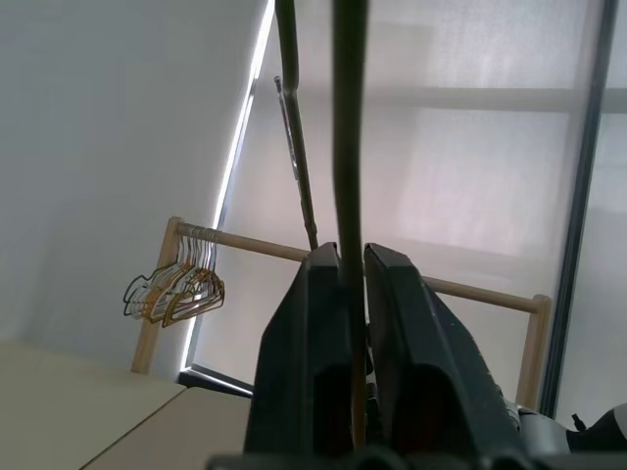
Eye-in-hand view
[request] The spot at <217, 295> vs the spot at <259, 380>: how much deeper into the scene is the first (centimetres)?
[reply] 87 centimeters
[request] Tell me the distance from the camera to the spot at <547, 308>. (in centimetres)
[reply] 68 centimeters
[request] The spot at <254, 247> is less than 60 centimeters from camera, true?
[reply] no
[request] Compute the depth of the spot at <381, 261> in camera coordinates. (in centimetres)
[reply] 8 centimeters
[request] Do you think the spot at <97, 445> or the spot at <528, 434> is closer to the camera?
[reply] the spot at <528, 434>
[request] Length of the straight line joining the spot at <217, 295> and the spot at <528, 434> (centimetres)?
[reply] 74 centimeters
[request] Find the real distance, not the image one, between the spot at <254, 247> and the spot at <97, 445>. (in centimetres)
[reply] 44 centimeters
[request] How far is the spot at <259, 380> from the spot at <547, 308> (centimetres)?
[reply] 75 centimeters
